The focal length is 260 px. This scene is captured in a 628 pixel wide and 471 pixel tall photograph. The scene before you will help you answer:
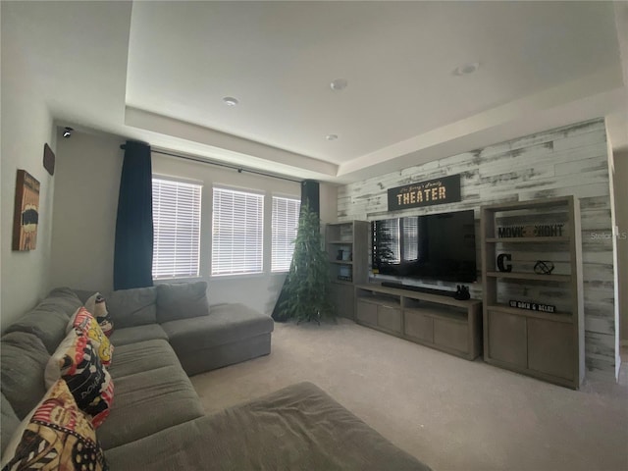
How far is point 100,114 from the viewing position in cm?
248

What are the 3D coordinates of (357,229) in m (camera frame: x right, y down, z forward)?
(0.76, -0.11, 4.45)

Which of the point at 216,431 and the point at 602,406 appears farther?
the point at 602,406

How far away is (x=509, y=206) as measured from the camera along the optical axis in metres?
2.68

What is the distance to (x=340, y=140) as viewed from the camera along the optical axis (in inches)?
138

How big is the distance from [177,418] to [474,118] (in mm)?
3637

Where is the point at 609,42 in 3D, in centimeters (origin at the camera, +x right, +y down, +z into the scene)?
(207, -135, 180)

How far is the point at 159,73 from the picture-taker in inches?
83.7

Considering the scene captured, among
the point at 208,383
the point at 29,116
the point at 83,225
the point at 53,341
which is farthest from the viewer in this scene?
the point at 83,225

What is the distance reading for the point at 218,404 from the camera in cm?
207

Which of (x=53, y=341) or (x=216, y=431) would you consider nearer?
(x=216, y=431)

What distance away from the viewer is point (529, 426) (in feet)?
6.00

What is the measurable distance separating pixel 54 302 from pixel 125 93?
1.80 meters

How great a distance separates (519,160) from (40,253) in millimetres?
5032

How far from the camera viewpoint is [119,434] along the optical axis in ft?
3.94

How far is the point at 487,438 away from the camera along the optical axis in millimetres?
1724

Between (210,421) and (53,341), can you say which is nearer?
(210,421)

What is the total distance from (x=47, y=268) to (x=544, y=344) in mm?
4997

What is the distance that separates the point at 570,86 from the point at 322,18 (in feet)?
7.40

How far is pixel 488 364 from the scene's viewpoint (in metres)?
2.76

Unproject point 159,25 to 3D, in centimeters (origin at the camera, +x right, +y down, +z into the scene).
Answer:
(-100, -136, 166)

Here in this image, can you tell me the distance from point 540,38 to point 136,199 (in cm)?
407

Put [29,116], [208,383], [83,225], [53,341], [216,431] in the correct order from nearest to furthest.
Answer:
[216,431]
[53,341]
[29,116]
[208,383]
[83,225]
